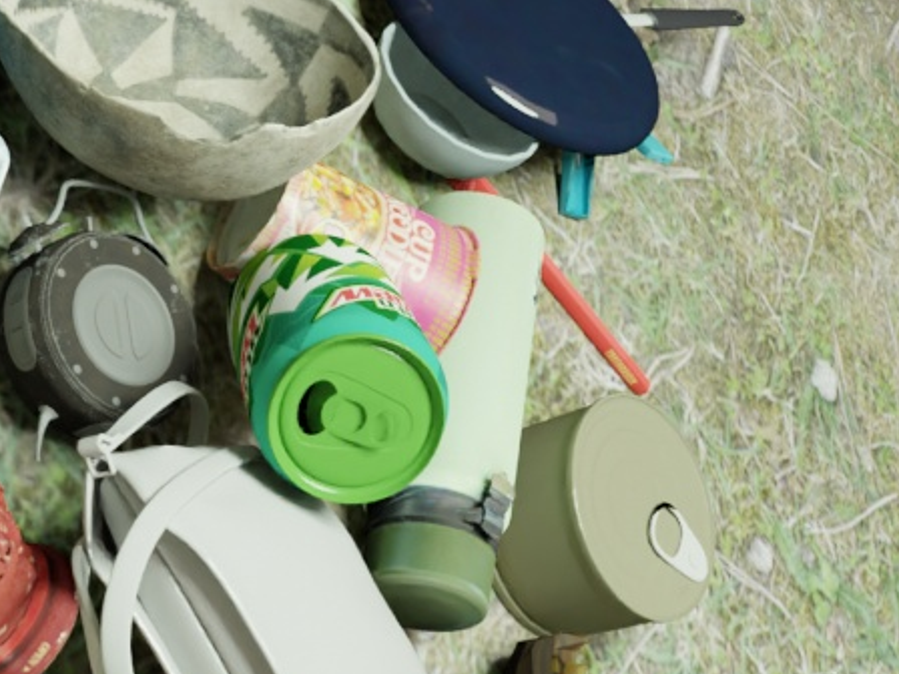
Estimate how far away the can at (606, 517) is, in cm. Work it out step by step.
Edges: (606, 398), (605, 632)
Physical size parallel to the image plane: about 13.0 cm
Size in the image = sqrt((606 - 605)^2 + (632 - 398)^2) = 234 px
Focal length: about 1840 px
Depth = focal length * physical size / size in the image = 1840 * 13.0 / 234 = 102.2 cm
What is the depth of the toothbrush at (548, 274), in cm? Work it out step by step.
Edges: (465, 178), (649, 390)
Physical size parallel to the image plane: about 16.8 cm
Size in the image = sqrt((649 - 465)^2 + (390 - 178)^2) = 281 px
Depth = focal length * physical size / size in the image = 1840 * 16.8 / 281 = 110.0 cm
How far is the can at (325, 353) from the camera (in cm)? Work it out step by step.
Edges: (338, 237), (338, 504)
Physical size parallel to the image plane: about 11.7 cm
Size in the image = 504 - 237 = 267 px
Depth = focal length * physical size / size in the image = 1840 * 11.7 / 267 = 80.6 cm
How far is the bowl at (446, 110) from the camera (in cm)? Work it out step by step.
Edges: (383, 29), (533, 156)
Physical size parallel to the image plane: about 11.0 cm
Size in the image = sqrt((533 - 383)^2 + (156 - 29)^2) = 197 px
Depth = focal length * physical size / size in the image = 1840 * 11.0 / 197 = 102.7 cm
